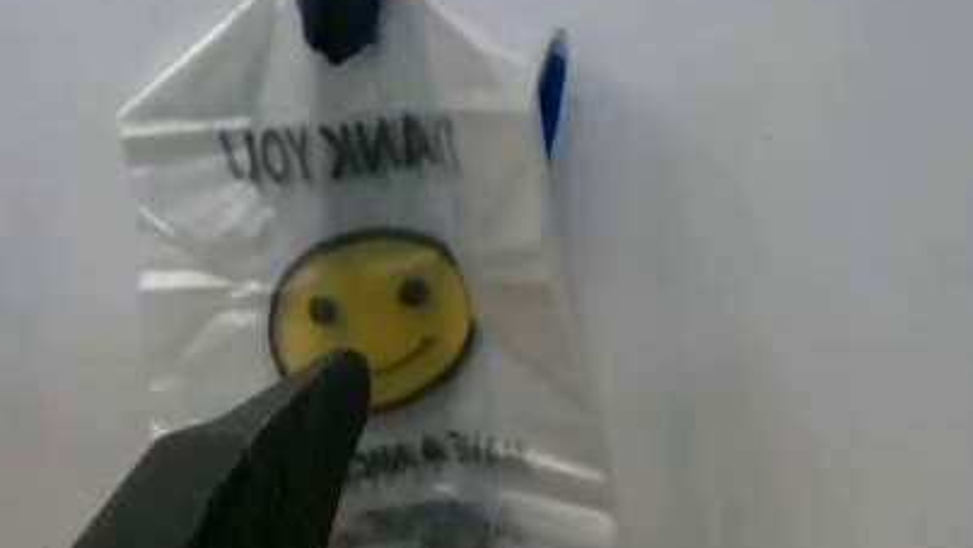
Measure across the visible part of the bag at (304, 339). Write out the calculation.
Real size ≈ 29.5 cm
Opposite edges: (145, 356), (567, 312)
Size in pixels = √((567 - 145)² + (356 - 312)²) = 424 px
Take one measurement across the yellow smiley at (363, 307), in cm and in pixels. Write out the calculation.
Real size ≈ 12.5 cm
Opposite edges: (285, 276), (466, 349)
Size in pixels = √((466 - 285)² + (349 - 276)²) = 195 px
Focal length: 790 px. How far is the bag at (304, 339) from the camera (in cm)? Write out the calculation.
Depth = focal length · real size / size in pixels = 790 · 29.5 / 424 = 55.0 cm
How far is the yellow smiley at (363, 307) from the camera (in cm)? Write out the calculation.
Depth = focal length · real size / size in pixels = 790 · 12.5 / 195 = 50.6 cm
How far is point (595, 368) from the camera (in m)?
0.560
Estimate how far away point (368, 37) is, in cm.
48.5
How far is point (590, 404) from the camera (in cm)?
53.6
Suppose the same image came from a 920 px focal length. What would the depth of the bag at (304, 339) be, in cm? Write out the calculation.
Depth = focal length · real size / size in pixels = 920 · 29.5 / 424 = 64.0 cm
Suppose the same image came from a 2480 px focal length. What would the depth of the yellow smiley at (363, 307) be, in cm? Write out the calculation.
Depth = focal length · real size / size in pixels = 2480 · 12.5 / 195 = 159.0 cm
